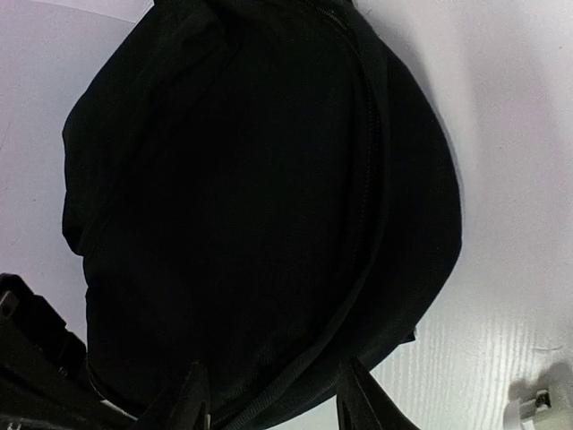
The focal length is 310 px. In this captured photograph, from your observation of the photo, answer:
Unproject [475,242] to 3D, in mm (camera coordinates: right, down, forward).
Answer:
(108, 15, 147)

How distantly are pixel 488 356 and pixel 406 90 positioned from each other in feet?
0.537

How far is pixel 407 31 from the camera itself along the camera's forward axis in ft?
0.556

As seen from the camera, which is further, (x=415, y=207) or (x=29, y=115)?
(x=29, y=115)

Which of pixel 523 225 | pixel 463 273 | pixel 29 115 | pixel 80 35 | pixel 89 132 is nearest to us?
pixel 523 225

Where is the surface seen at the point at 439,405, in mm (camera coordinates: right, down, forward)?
(101, 121, 153)

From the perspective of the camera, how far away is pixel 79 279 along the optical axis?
0.578m

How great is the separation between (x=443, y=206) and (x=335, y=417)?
18.1cm

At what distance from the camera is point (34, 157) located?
50.8 cm

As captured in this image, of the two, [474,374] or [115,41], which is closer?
[474,374]

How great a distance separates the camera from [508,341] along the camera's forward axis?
129mm

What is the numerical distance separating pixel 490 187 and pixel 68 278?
730 millimetres

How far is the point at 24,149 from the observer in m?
0.490

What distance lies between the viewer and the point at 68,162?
0.856ft

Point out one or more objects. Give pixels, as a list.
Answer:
- student bag (251,206)

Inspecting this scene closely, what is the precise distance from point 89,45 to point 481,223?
844 millimetres

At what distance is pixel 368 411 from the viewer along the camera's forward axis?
0.066m

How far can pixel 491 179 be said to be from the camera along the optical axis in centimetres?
14.0
